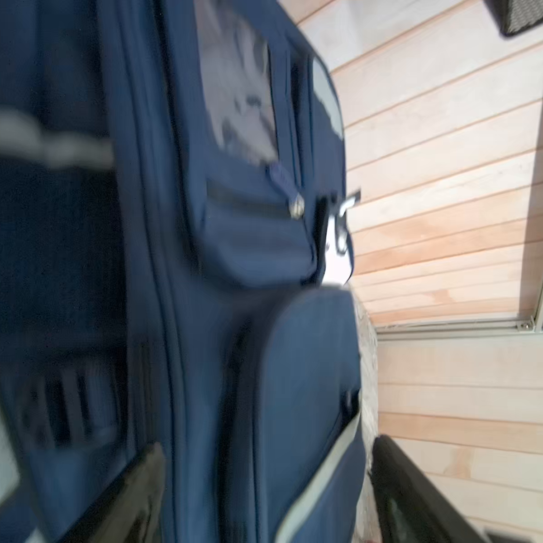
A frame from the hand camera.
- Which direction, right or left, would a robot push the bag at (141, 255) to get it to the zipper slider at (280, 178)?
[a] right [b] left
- a
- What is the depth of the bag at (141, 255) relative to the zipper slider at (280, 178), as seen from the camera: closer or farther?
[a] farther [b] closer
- b
